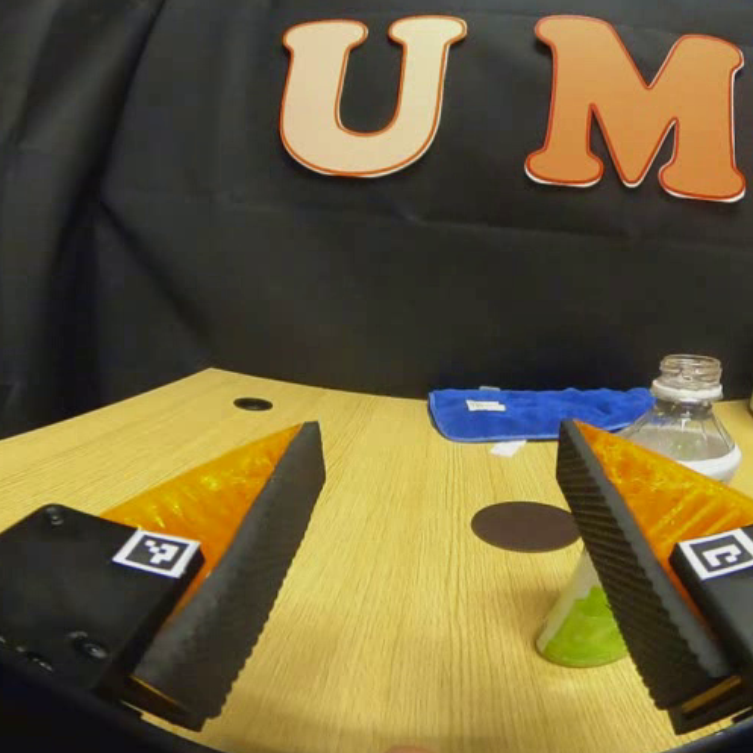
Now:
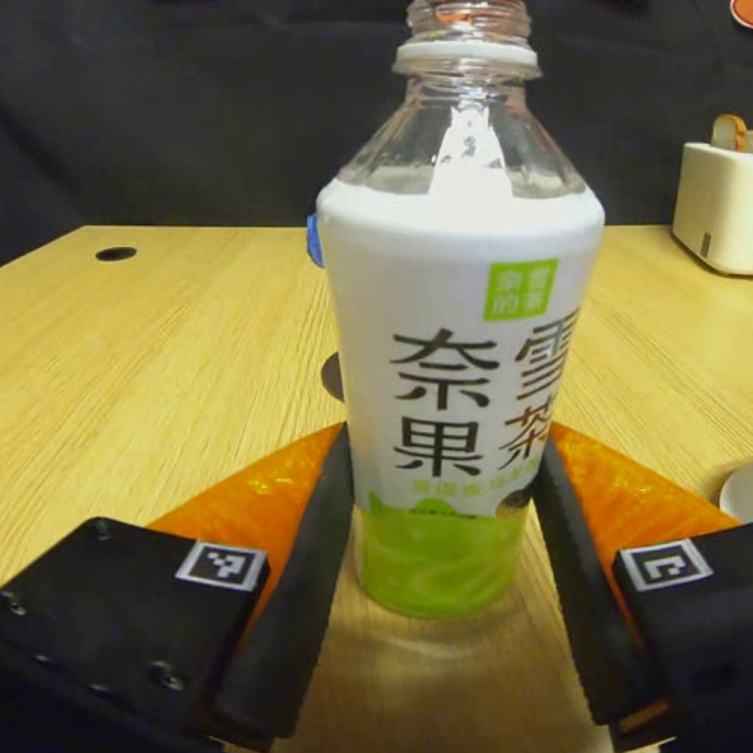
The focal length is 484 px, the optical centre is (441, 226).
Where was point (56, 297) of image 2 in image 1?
[193, 439]
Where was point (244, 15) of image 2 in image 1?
[385, 206]
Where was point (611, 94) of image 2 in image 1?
[704, 288]
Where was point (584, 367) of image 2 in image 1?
hidden
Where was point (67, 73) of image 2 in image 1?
[206, 225]
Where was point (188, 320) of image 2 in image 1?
[335, 482]
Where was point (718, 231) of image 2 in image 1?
out of view
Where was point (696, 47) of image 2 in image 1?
out of view
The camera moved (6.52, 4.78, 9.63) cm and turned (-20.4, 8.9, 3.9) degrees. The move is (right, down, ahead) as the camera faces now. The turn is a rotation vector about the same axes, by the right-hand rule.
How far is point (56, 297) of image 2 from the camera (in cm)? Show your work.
Match in image 1: (193, 439)
Lens distortion: too large to triangulate
Estimated depth ~ 40.8 cm
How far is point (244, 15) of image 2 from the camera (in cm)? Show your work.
Match in image 1: (385, 206)
Lens distortion: too large to triangulate
Estimated depth ~ 57.7 cm
